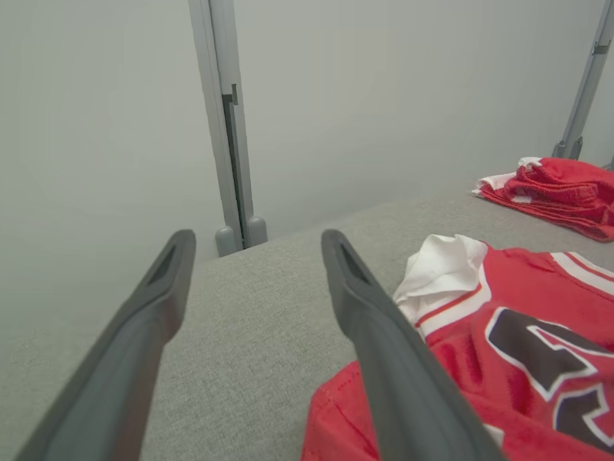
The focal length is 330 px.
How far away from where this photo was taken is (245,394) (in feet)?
0.686

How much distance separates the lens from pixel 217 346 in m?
0.243

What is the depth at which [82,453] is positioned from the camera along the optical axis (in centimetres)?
4.6

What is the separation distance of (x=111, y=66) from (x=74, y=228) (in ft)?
0.849

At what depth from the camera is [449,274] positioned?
0.785 feet

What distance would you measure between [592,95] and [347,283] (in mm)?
1250

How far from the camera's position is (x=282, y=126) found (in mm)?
596

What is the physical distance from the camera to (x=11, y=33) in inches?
13.54

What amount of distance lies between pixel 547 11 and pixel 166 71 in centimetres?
87.6

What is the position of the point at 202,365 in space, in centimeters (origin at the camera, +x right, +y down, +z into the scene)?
(-7.4, 9.6, 22.9)

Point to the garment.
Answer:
(543, 361)

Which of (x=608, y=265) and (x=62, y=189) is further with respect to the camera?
(x=62, y=189)

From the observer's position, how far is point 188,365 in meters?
0.228

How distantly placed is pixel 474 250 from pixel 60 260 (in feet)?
1.914

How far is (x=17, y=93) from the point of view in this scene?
1.229 ft

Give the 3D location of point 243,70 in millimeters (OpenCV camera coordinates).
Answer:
(-103, -260, 516)

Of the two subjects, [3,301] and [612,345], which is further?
[3,301]

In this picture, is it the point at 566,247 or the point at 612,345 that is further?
the point at 566,247
